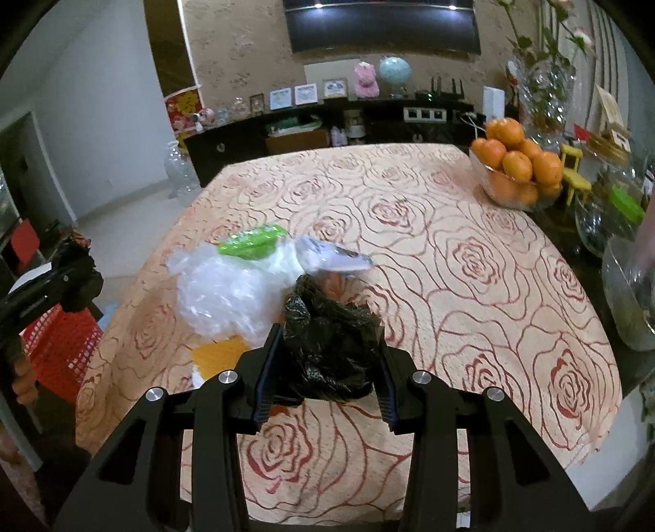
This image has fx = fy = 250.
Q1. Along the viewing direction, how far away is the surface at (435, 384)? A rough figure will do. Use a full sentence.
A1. The camera depth at the surface at (435, 384) is 3 inches.

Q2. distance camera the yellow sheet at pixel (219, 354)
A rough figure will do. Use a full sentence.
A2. The yellow sheet at pixel (219, 354) has a depth from the camera of 7 inches.

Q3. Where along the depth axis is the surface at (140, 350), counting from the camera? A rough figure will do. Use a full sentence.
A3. Along the camera's viewing axis, the surface at (140, 350) is 9 inches out.

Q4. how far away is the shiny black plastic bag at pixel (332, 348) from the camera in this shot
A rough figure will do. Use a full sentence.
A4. Judging by eye, the shiny black plastic bag at pixel (332, 348) is 4 inches from the camera.

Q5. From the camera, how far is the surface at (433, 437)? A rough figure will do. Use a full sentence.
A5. The camera is separated from the surface at (433, 437) by 2 inches.

